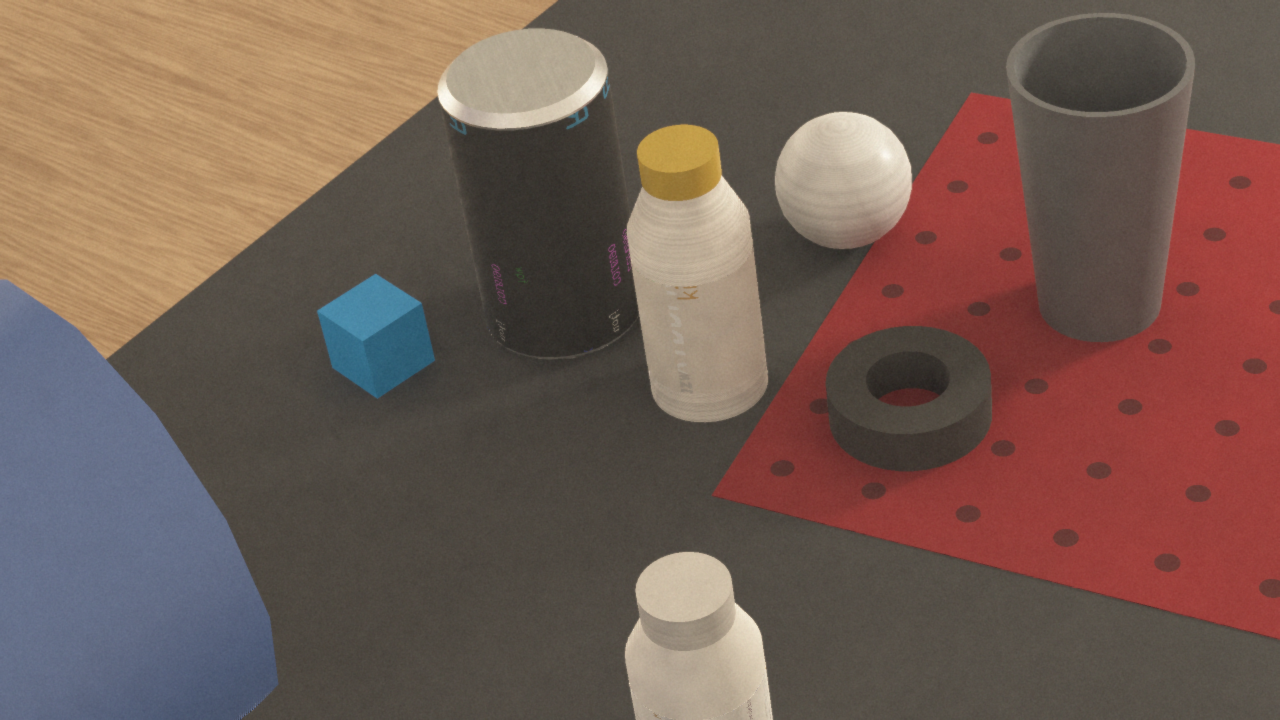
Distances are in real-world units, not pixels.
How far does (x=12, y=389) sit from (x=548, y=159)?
54.4cm

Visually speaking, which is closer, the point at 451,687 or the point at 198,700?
the point at 198,700

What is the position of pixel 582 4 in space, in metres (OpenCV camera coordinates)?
(-0.028, -0.175, 1.183)

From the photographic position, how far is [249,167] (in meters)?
2.472

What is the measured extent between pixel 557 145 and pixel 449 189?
180 mm

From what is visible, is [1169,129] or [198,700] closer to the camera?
[198,700]

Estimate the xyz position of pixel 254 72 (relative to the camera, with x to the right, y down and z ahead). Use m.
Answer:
(-0.419, -0.313, 2.610)

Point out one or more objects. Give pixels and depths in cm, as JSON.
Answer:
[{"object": "ball", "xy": [843, 180], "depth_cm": 97.0}, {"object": "can", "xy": [542, 191], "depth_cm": 91.8}]

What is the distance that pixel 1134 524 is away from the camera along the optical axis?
2.842 ft

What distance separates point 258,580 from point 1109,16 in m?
0.386

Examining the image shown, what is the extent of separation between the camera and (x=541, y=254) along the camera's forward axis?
3.074ft

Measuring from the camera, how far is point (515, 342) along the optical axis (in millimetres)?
973

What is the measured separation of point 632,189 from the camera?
1.061 m

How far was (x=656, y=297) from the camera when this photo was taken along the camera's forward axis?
903 millimetres

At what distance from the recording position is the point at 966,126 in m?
1.065

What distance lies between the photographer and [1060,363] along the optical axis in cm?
93.7

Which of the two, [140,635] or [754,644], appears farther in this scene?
[754,644]

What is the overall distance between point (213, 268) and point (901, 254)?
1444mm
